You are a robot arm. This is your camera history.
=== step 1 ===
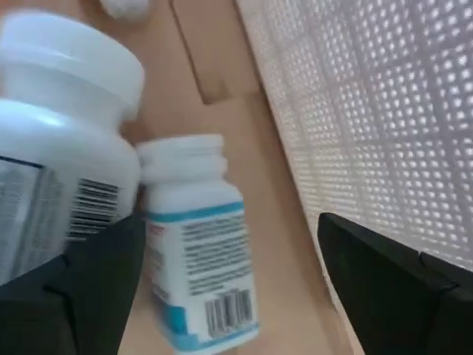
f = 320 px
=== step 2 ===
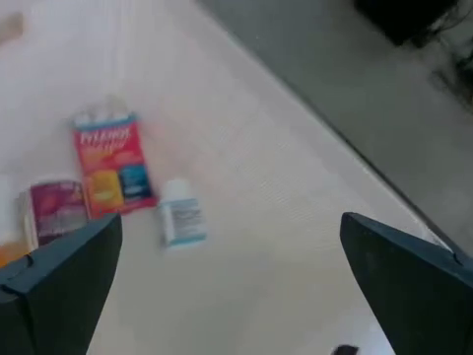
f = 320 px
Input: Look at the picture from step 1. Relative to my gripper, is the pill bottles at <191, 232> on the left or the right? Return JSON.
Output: {"answer": "left"}
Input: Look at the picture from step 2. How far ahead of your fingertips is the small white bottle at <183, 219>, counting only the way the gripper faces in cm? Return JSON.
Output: {"answer_cm": 26.0}
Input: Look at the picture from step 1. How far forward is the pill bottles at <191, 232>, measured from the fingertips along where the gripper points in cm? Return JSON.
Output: {"answer_cm": 0.7}
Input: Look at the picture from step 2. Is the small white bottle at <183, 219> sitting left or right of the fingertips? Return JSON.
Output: {"answer": "left"}
